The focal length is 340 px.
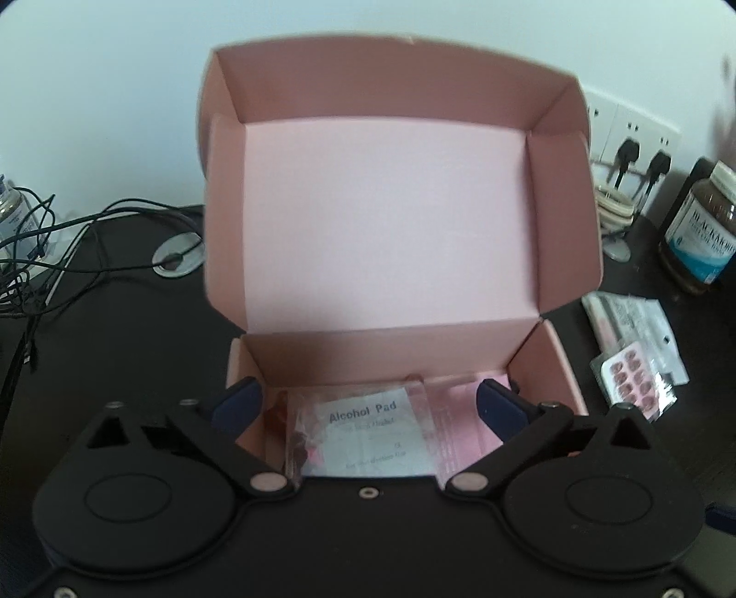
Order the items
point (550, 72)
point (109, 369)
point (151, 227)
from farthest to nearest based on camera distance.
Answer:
point (151, 227)
point (109, 369)
point (550, 72)

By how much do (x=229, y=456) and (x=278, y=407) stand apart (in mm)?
129

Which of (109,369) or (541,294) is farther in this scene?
(109,369)

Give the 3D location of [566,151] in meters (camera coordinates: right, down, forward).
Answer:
(0.101, -0.076, 0.142)

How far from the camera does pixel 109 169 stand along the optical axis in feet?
0.982

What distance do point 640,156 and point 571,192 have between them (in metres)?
0.386

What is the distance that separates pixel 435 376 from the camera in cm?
21.6

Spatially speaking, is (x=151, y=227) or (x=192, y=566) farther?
(x=151, y=227)

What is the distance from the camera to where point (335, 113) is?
15.8 cm

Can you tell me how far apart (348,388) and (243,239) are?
0.352ft

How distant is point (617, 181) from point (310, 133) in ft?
1.455

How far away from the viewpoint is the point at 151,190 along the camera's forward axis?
1.090 feet

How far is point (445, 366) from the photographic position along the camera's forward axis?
208 mm

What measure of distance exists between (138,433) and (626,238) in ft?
1.667

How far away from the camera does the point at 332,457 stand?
0.496 ft

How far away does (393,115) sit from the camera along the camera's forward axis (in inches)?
6.41

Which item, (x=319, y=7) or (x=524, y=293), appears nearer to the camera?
(x=524, y=293)

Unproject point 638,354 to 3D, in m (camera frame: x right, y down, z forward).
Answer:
(0.226, 0.046, 0.220)

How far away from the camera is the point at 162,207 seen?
338 mm

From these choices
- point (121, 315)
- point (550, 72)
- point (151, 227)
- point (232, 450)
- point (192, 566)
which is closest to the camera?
point (192, 566)

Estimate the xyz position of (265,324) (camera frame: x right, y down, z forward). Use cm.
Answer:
(-5.2, 1.2, 16.8)

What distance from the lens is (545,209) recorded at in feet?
0.544

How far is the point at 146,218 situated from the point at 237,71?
0.281 meters
